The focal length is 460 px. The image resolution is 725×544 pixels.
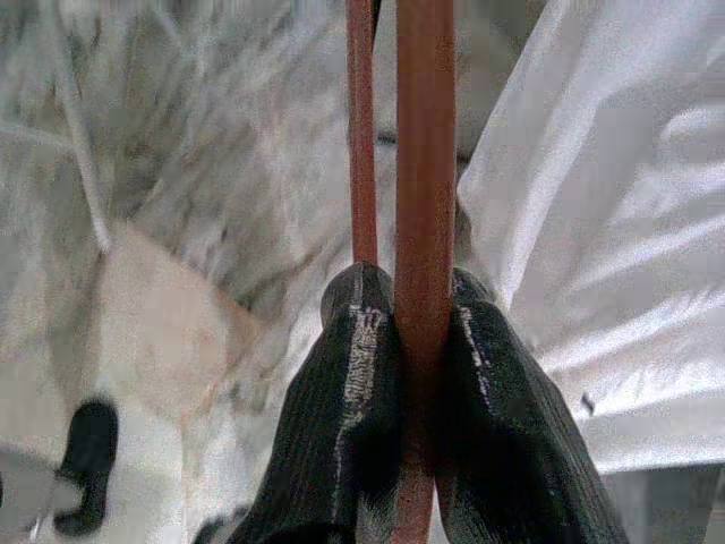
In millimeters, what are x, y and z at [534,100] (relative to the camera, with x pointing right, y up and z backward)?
(146, 141, -392)

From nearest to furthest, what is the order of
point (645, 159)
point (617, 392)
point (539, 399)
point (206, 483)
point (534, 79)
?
1. point (539, 399)
2. point (645, 159)
3. point (534, 79)
4. point (617, 392)
5. point (206, 483)

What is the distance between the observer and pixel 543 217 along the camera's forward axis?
44.6cm

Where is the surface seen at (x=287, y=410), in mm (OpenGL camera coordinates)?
(-10, -19, -61)

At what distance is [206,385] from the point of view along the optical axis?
0.720 meters

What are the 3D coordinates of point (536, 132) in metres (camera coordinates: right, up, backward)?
(0.154, 0.119, -0.407)

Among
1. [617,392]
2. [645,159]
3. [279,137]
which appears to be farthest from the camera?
[279,137]

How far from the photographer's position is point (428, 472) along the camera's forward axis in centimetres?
7.4

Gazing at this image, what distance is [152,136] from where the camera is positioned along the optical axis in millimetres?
839

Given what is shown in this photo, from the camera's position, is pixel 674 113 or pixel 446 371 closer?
pixel 446 371

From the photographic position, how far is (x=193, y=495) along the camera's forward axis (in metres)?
0.678

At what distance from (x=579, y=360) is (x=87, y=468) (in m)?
0.671

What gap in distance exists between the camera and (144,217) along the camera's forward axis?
79.2cm

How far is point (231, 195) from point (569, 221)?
579 mm

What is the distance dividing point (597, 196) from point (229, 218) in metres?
0.598

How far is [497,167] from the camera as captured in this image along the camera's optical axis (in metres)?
0.485

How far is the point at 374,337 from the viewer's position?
0.212ft

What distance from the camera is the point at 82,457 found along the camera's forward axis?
0.670 m

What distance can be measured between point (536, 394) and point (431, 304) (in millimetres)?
19

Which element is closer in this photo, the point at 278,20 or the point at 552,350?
the point at 552,350

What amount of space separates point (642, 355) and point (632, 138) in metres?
0.190

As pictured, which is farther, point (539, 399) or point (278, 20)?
point (278, 20)

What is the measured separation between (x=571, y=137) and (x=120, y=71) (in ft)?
2.753
